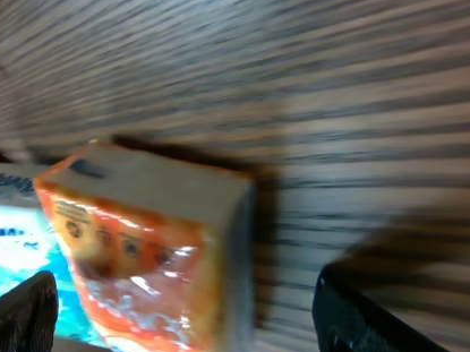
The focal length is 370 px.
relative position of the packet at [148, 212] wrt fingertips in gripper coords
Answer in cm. The packet at [148, 212] is 0.8 centimetres left, 2.8 centimetres up and 0.7 centimetres back.
